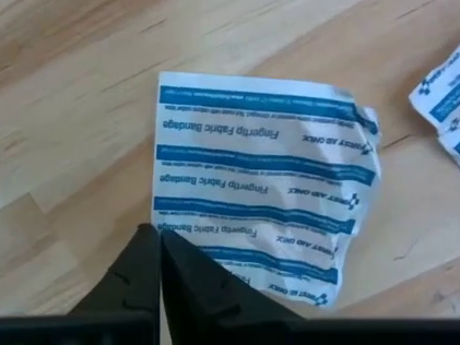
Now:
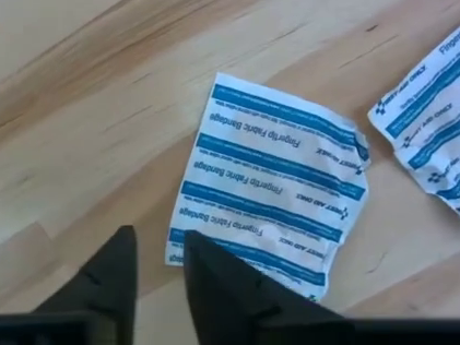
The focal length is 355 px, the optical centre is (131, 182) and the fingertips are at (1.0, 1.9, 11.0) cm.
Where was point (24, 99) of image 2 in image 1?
[10, 47]
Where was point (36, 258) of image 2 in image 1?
[27, 234]
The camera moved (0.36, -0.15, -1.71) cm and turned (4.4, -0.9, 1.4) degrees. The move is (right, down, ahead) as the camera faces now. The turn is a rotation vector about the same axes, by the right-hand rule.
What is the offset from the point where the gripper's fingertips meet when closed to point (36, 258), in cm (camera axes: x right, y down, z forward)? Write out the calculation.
Same point in image 1: (27, 234)
Lens distortion: small
Without the rotation = (27, 234) rotated by (-4.4, 0.9, -1.4) degrees = (33, 264)
Disparity in y = 264 − 258 = 6 px, too small to triangulate
Depth ≈ 12.3 cm
Right of the camera = (x − centre x) × depth ÷ focal length = (36 − 131) × 12.3 ÷ 355 = -3.3 cm
Down from the camera = (y − centre y) × depth ÷ focal length = (258 − 182) × 12.3 ÷ 355 = 2.6 cm
From the fingertips = (right, down, depth) − fingertips = (-3.3, 2.6, 12.3) − (1.0, 1.9, 11.0) = (-4.3, 0.7, 1.3) cm
Between the fingers? maybe
